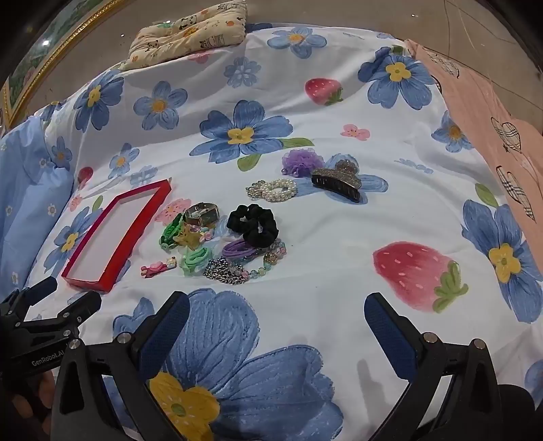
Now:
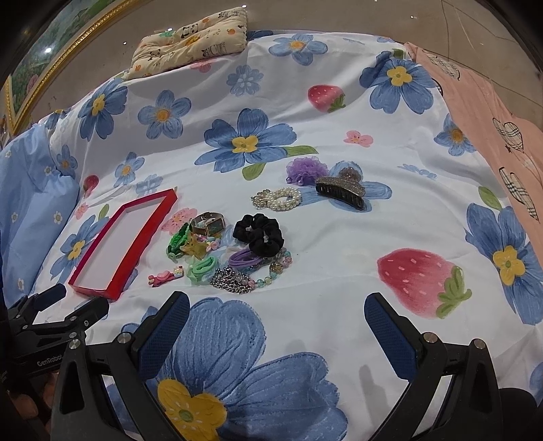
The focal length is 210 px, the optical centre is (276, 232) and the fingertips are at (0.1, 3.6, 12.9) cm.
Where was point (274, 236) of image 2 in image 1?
[269, 227]
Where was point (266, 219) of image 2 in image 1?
[261, 209]
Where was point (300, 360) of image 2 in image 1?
[295, 353]
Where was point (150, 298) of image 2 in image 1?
[143, 289]
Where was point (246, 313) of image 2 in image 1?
[240, 304]
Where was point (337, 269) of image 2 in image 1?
[333, 261]
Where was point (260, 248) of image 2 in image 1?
[254, 238]
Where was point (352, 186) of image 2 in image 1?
[348, 178]
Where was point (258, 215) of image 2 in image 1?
[253, 205]
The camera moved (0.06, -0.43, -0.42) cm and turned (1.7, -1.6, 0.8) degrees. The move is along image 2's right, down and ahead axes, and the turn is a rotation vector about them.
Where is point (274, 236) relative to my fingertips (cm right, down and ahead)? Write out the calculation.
In image 1: (269, 227)
Lens distortion: small
With the camera's turn undone = (269, 227) rotated by (-1.7, 1.6, -0.8) degrees = (275, 233)
Parallax in y = 233 - 236 = -3 px, too small to triangulate
Depth by eye: about 26.5 cm
Right of the camera = (x - centre x) * depth / focal length = (274 - 276) * 26.5 / 210 = -0.3 cm
Down from the camera = (y - centre y) * depth / focal length = (236 - 232) * 26.5 / 210 = 0.5 cm
From the fingertips = (right, down, depth) - fingertips = (-0.3, 0.5, 26.5) - (0.1, 3.6, 12.9) = (-0.4, -3.1, 13.6) cm
If I closed now, would that point be between the fingertips? no
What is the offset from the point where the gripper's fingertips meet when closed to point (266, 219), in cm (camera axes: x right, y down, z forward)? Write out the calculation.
In image 1: (261, 209)
Lens distortion: small
With the camera's turn undone = (261, 209) rotated by (-1.7, 1.6, -0.8) degrees = (267, 215)
Parallax in y = 215 - 219 = -4 px, too small to triangulate
Depth by eye: about 28.9 cm
Right of the camera = (x - centre x) * depth / focal length = (266 - 276) * 28.9 / 210 = -1.4 cm
Down from the camera = (y - centre y) * depth / focal length = (219 - 232) * 28.9 / 210 = -1.8 cm
From the fingertips = (right, down, depth) - fingertips = (-1.4, -1.8, 28.9) - (0.1, 3.6, 12.9) = (-1.5, -5.4, 16.0) cm
If I closed now, would that point be between the fingertips? no
